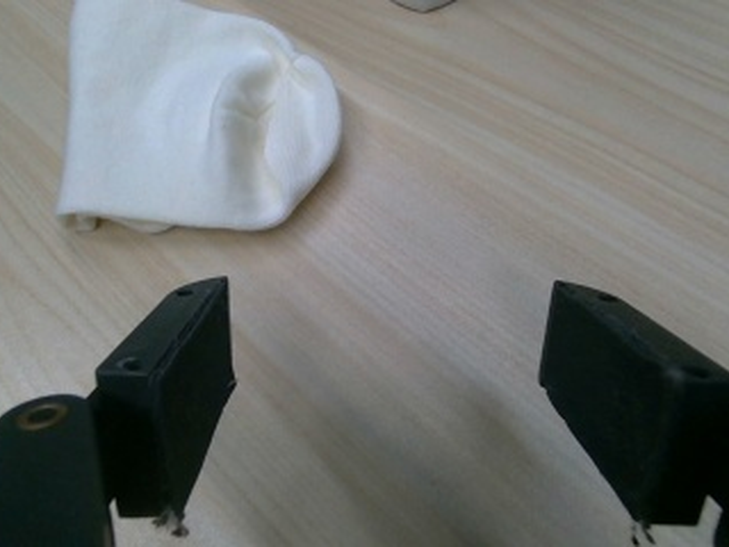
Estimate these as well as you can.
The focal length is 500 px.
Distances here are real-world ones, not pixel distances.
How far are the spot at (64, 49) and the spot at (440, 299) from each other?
177mm.
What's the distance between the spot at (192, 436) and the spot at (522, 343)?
88mm.
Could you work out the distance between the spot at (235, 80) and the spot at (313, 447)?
112mm.
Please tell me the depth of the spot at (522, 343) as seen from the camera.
132mm.
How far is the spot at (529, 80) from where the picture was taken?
172mm.
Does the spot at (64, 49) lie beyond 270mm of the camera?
Nope.
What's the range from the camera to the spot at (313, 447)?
122mm.
